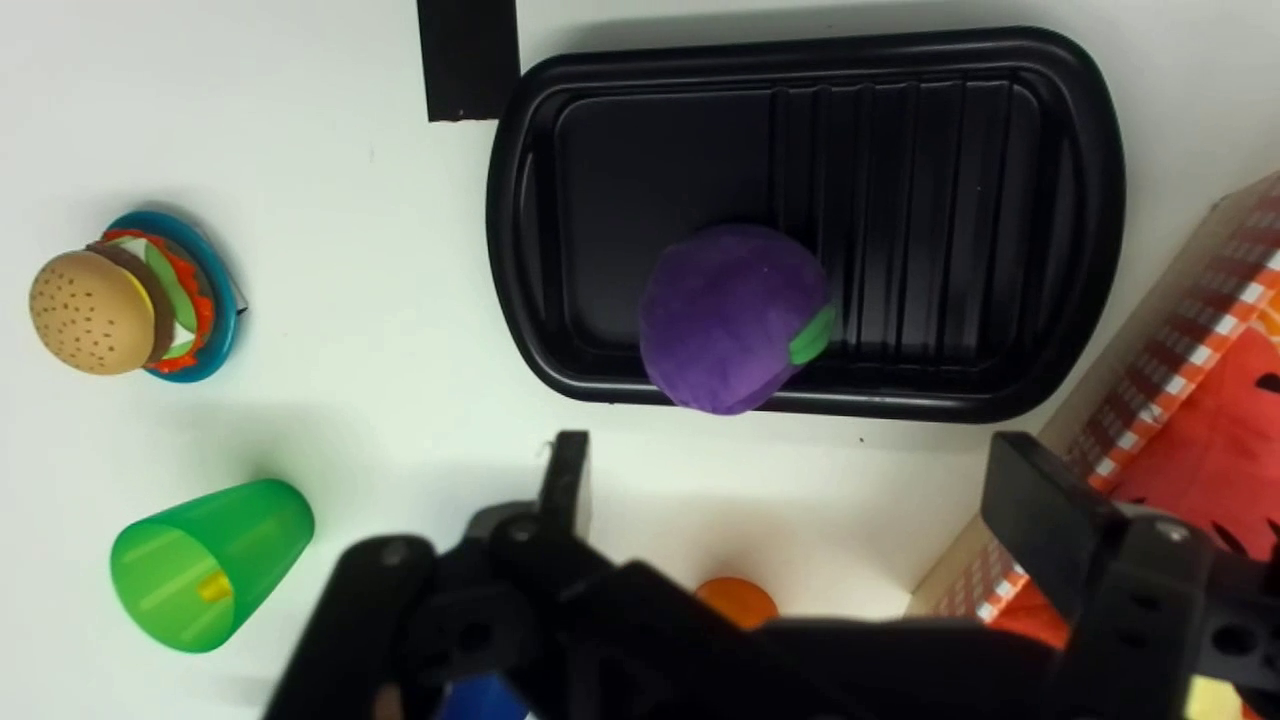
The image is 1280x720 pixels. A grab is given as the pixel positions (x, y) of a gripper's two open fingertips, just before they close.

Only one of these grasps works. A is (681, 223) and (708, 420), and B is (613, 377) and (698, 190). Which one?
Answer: A

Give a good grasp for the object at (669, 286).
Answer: [[717, 221], [748, 417]]

